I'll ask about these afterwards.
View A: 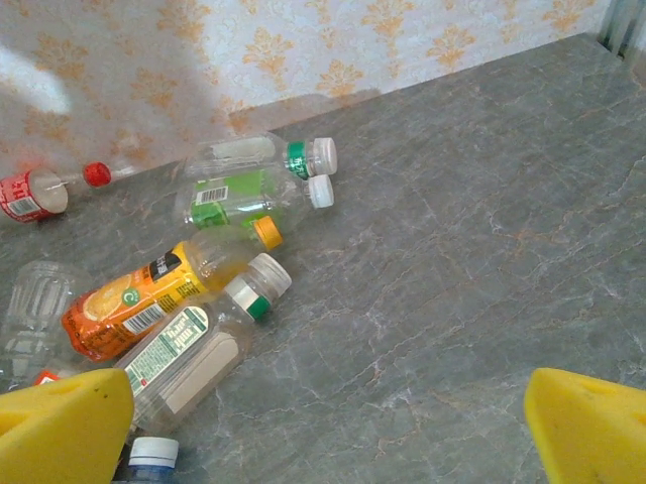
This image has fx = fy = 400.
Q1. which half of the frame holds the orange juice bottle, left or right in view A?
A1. left

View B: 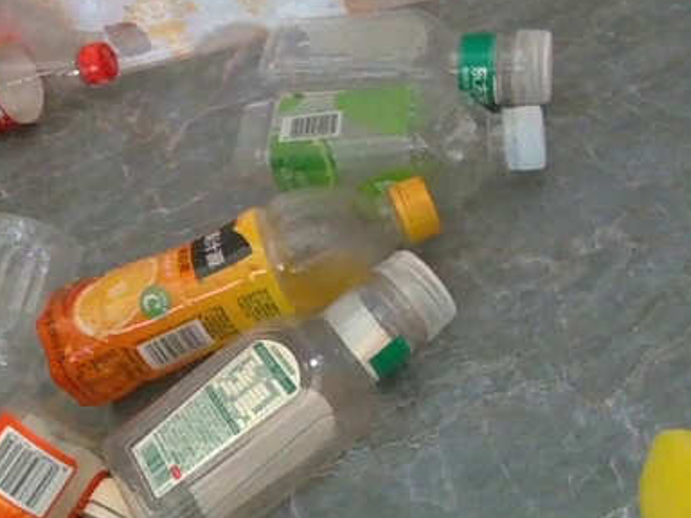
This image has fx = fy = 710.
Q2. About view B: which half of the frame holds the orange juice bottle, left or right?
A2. left

